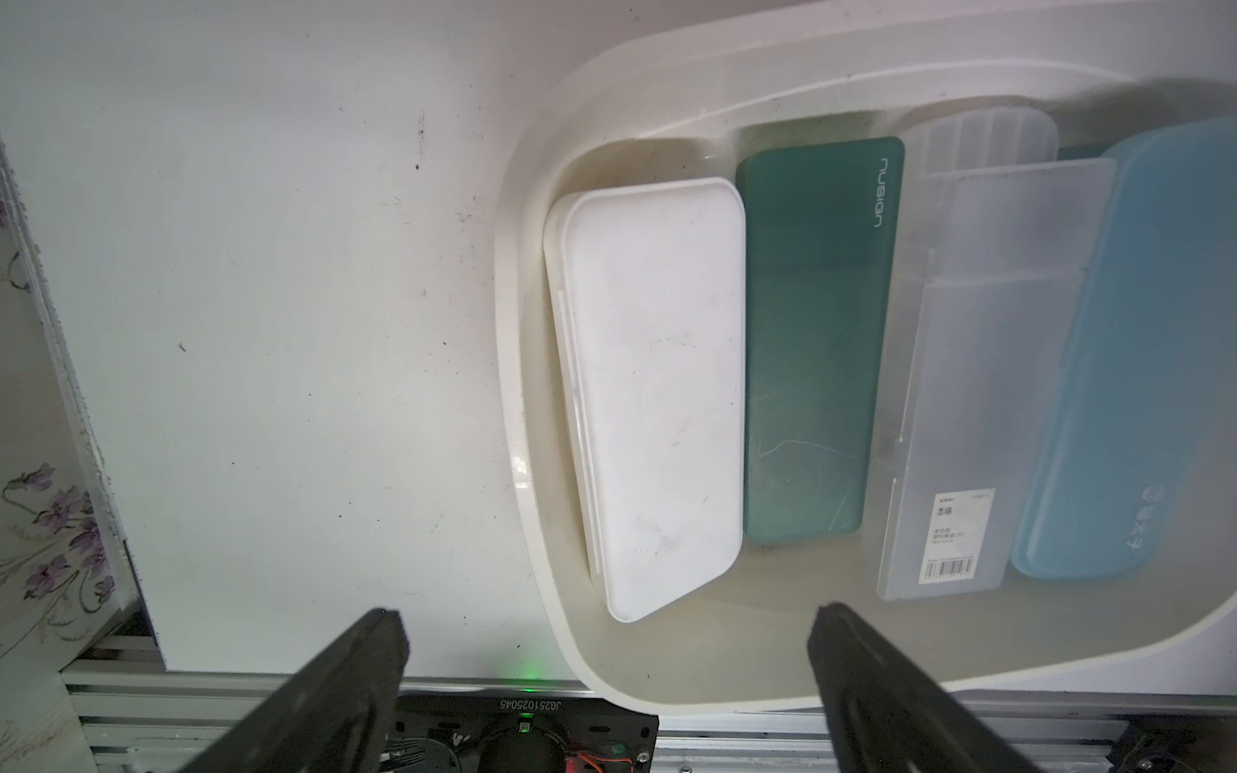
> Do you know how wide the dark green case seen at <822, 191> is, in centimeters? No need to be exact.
7
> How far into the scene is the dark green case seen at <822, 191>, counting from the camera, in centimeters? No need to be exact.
20
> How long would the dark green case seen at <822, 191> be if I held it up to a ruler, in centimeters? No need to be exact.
20
